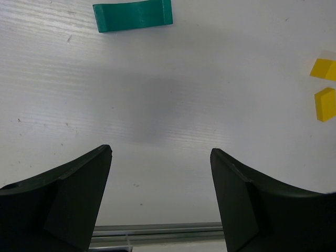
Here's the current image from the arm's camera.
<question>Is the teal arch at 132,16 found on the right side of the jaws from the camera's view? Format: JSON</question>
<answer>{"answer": false}</answer>
